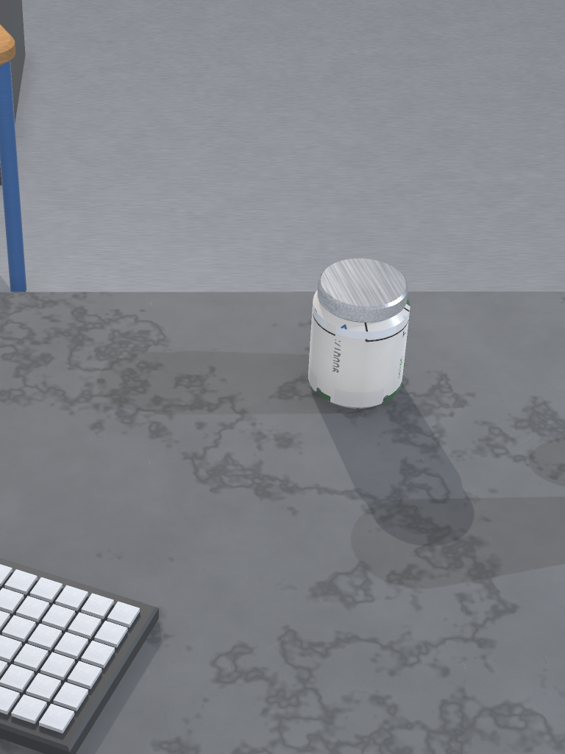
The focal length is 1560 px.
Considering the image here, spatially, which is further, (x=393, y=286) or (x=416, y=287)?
(x=416, y=287)

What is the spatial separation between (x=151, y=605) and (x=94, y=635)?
4.5cm

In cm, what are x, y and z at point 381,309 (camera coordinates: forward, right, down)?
(118.0, 7.5, -5.1)

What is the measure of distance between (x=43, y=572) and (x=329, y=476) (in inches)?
9.21

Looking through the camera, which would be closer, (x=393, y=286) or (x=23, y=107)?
(x=393, y=286)

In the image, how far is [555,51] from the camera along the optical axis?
352.3 cm

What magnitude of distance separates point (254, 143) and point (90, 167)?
0.338 metres

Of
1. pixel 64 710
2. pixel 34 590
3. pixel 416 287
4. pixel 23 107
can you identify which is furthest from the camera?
pixel 23 107

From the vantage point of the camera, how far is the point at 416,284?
2761mm

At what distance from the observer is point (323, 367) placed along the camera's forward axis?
1.222 meters

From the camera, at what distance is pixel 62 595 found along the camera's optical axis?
3.418 ft

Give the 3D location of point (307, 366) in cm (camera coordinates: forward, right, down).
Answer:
(128.1, 2.0, -0.9)

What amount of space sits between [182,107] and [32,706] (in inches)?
94.61

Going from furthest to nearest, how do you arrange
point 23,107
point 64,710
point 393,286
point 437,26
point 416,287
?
point 437,26 → point 23,107 → point 416,287 → point 393,286 → point 64,710

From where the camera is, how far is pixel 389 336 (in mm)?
1197

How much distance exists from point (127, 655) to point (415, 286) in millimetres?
1812

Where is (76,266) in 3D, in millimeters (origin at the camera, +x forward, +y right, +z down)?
(2761, -363, -194)

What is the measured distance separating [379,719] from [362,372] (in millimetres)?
310

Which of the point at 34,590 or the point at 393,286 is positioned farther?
the point at 393,286

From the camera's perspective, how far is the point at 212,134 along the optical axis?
315.9cm

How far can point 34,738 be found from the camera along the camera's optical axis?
3.124 feet

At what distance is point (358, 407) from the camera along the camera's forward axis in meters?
1.232

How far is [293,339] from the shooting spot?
1309mm
